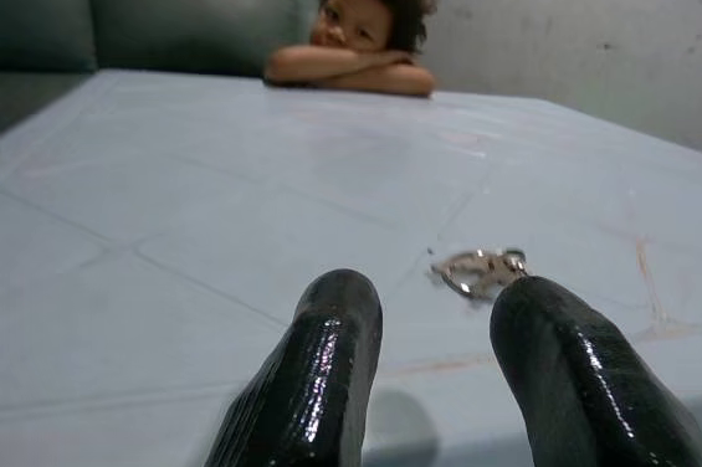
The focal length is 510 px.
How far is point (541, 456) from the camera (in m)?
0.080
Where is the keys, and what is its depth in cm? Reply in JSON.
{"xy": [481, 268], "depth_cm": 23.7}
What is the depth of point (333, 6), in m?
0.827
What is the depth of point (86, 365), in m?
0.144
